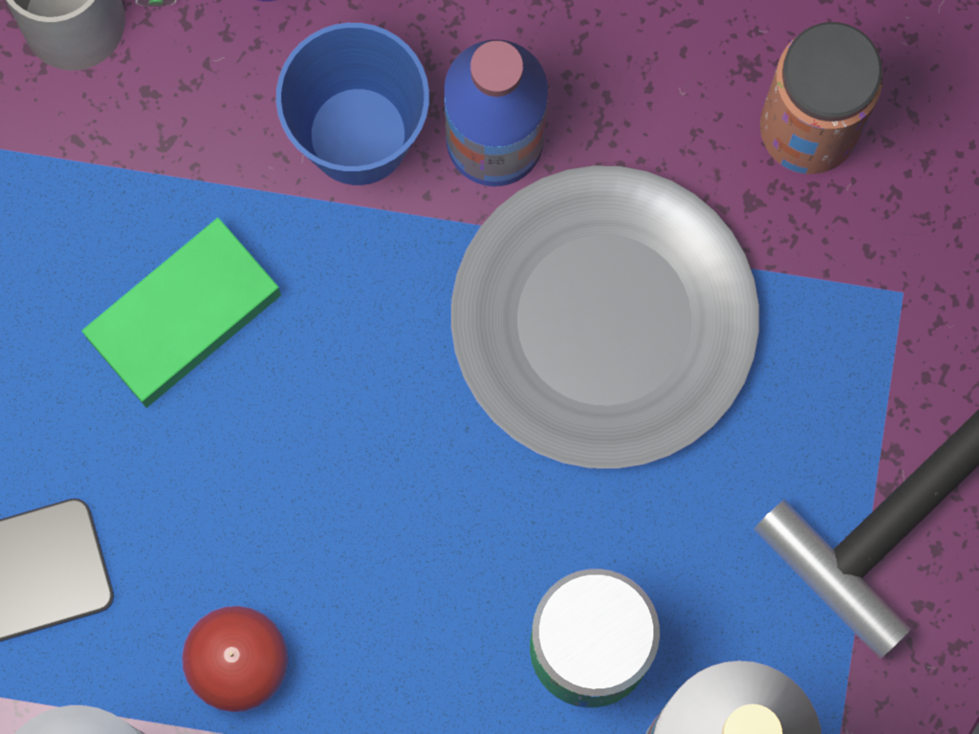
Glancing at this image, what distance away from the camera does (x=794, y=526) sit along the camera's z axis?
2035 millimetres

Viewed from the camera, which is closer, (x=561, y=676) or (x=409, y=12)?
(x=561, y=676)

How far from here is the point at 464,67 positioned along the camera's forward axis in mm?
1961

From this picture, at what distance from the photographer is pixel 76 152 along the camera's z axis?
6.889ft

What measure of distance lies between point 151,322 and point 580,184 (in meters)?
0.280

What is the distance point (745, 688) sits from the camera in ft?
5.839

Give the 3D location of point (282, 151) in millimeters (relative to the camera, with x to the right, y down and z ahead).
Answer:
(-130, -135, 2101)

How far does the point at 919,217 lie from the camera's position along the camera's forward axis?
2.095m

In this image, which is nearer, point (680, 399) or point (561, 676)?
point (561, 676)

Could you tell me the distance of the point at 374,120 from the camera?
2.100 m

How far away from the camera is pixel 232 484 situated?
2064 mm

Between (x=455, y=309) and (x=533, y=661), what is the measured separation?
226 mm

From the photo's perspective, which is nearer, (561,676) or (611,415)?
(561,676)

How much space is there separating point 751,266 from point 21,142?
465mm

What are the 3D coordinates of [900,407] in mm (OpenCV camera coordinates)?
(255, 25, 2075)

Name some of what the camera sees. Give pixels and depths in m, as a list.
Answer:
- box [182,313]: 2.053 m
- jar [821,97]: 1.959 m

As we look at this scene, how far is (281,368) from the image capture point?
6.814 ft

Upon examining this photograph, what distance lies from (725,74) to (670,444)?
24.2 centimetres
